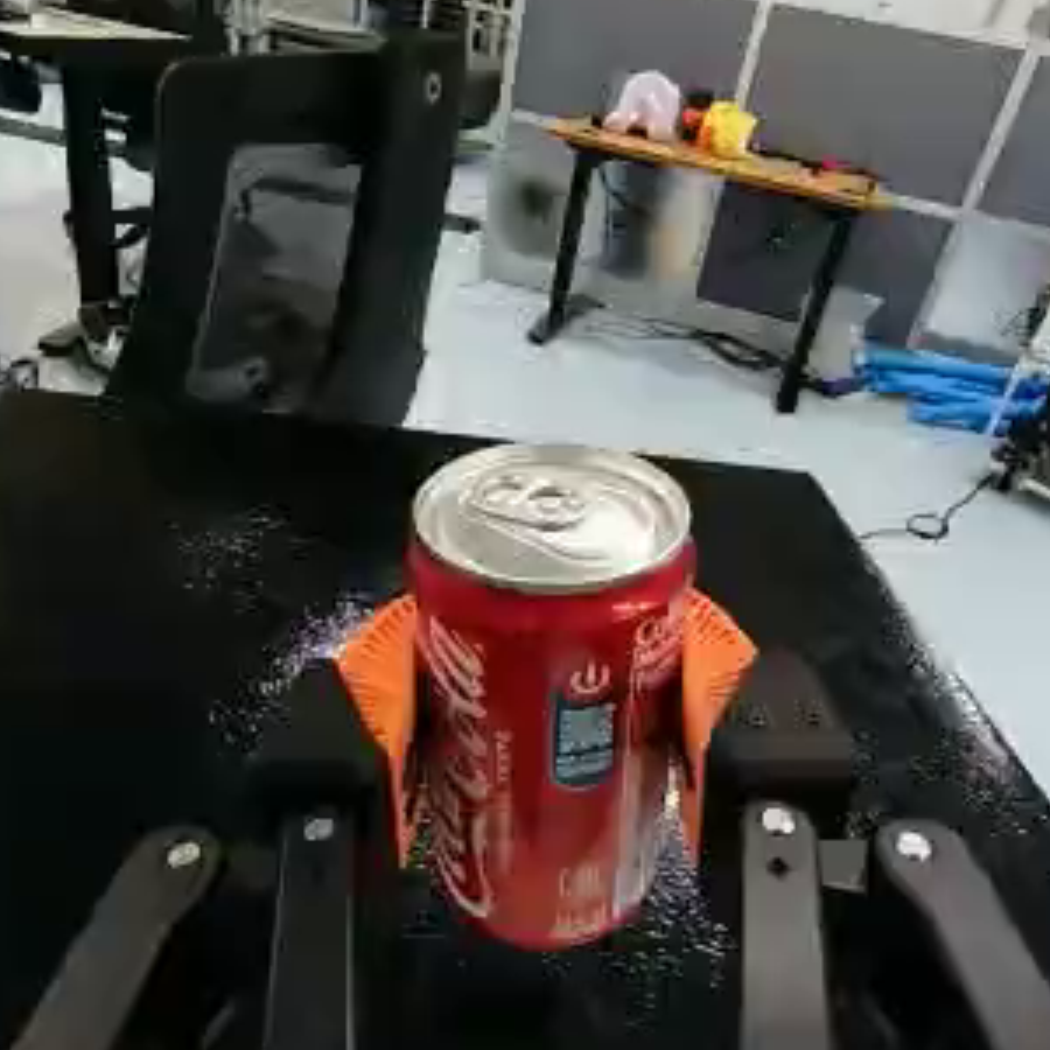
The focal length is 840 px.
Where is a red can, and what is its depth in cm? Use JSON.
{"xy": [551, 561], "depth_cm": 14.7}
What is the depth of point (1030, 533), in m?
2.38
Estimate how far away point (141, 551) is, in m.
0.36
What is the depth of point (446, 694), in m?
0.16
